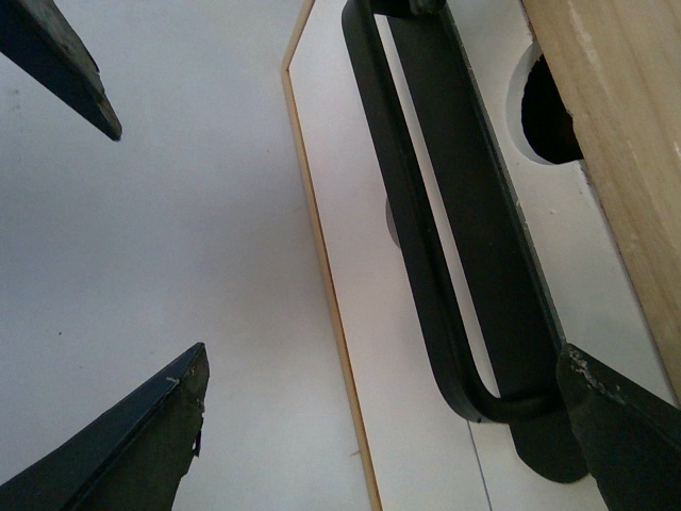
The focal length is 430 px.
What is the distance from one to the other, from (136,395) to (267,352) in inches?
7.34

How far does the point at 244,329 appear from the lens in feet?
0.860

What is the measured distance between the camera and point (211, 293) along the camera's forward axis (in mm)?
262

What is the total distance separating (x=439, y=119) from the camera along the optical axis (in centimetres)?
14.8

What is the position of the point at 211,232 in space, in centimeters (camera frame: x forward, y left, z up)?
(27.5, 8.4, 1.8)

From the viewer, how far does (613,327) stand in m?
0.109

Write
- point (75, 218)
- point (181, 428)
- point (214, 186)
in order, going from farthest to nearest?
point (214, 186), point (75, 218), point (181, 428)

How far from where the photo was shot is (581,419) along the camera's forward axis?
0.092 metres

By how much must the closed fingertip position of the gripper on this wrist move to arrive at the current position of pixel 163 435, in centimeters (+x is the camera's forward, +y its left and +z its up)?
(-2.2, 4.1, -1.0)

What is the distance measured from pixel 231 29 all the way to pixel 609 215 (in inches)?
12.89

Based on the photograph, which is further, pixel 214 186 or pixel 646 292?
pixel 214 186

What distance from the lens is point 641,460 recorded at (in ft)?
0.251

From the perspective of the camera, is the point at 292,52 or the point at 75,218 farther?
the point at 292,52

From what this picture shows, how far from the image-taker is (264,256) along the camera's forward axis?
0.930 ft

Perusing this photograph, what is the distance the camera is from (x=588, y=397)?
0.090m

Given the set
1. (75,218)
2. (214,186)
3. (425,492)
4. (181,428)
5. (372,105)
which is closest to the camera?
(181,428)

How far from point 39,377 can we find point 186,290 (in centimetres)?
8.5

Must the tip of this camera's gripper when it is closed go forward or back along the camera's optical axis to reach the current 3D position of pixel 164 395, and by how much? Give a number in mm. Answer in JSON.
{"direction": "back", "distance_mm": 21}

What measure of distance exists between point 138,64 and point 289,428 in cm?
26.6

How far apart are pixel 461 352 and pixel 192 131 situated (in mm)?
251

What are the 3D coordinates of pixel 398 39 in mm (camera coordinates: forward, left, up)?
(161, -22, 84)

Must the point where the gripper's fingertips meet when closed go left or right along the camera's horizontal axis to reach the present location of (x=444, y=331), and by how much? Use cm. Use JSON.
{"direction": "right", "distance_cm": 2.1}

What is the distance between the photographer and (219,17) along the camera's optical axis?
0.336m

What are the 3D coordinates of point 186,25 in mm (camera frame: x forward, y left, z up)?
(322, 118, 180)

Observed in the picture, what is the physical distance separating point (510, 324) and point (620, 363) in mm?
29

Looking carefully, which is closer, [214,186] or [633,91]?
[633,91]

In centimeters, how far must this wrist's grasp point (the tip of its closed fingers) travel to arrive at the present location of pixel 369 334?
13.9
